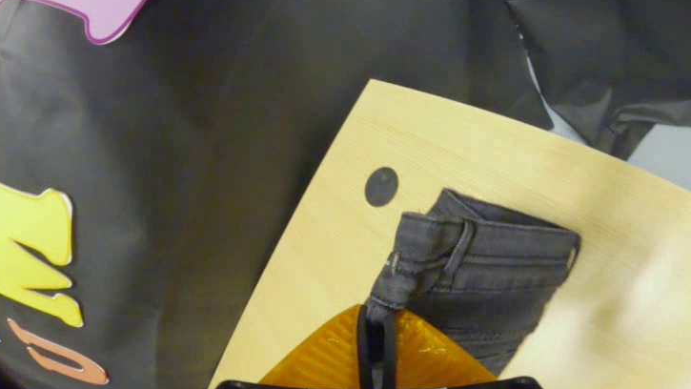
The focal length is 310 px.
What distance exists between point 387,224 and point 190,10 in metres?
0.411

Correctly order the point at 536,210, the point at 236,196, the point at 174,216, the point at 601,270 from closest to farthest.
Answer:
1. the point at 601,270
2. the point at 536,210
3. the point at 174,216
4. the point at 236,196

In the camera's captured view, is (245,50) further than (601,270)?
Yes

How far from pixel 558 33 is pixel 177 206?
0.918m

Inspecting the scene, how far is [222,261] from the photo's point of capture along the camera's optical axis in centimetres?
49.9

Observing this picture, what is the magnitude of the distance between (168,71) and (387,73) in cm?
36.2

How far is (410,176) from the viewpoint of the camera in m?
0.379

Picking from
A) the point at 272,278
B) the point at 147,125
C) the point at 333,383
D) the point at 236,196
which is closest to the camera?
the point at 333,383

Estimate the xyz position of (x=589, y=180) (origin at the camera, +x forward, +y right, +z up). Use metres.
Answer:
(0.218, 0.226, 0.011)

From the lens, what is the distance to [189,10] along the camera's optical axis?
0.285m

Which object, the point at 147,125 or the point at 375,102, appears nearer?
the point at 147,125

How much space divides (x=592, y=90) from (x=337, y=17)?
779 mm

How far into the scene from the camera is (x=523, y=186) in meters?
0.268

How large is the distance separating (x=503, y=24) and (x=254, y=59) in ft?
1.913

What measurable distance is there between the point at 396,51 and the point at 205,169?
387mm

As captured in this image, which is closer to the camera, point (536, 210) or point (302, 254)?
point (536, 210)

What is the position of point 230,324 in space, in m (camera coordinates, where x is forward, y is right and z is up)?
(0.582, -0.257, -0.324)

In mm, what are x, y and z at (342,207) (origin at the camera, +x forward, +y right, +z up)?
(456, -4, -22)

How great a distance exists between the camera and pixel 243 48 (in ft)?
1.174

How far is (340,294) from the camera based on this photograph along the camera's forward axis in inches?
15.97

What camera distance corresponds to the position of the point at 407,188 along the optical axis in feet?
1.239

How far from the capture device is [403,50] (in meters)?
0.481

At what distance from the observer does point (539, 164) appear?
10.23 inches
